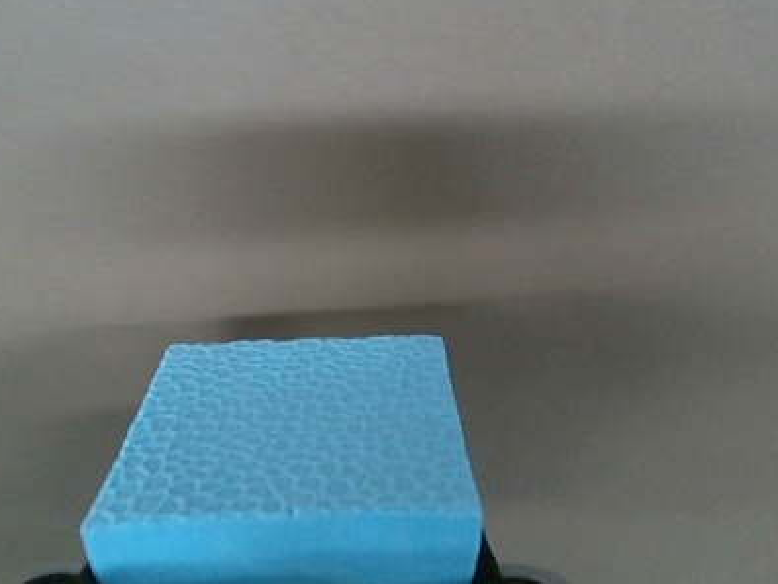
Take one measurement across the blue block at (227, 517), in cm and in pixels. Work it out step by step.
Real size ≈ 5.8 cm
Edges: (87, 517), (481, 517)
Size in the image = 481 - 87 = 394 px
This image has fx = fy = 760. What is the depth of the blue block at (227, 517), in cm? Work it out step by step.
Distance from the camera = focal length × real size / size in the image = 760 × 5.8 / 394 = 11.2 cm
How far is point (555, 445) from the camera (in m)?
0.218
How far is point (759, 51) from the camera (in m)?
0.193
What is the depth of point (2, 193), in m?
0.191
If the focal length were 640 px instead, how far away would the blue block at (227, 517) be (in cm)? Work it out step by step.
Distance from the camera = focal length × real size / size in the image = 640 × 5.8 / 394 = 9.4 cm
